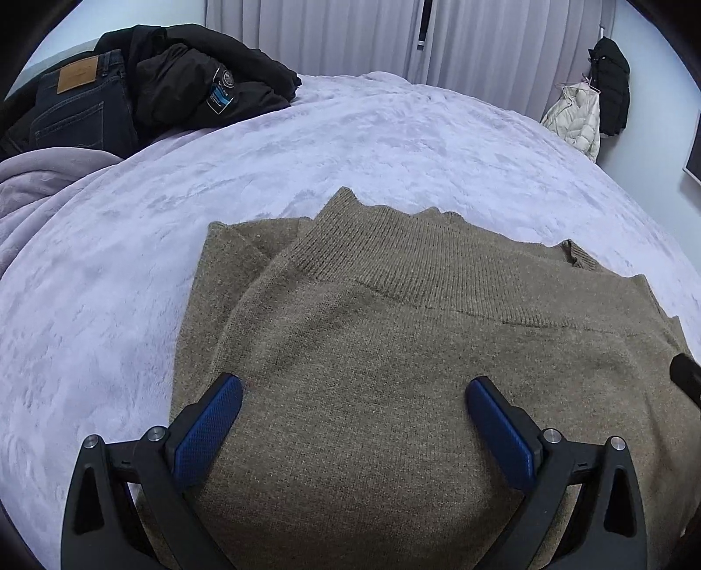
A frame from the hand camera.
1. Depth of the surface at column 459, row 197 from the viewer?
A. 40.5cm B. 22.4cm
B. 22.4cm
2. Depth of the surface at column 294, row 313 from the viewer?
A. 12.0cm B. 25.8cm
A. 12.0cm
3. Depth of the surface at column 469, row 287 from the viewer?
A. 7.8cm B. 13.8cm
B. 13.8cm
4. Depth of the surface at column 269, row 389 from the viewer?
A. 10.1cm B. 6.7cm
A. 10.1cm
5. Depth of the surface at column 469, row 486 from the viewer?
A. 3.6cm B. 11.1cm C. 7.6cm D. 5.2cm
C. 7.6cm
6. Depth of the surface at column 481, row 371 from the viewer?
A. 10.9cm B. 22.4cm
A. 10.9cm
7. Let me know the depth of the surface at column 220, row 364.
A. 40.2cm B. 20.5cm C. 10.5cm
C. 10.5cm
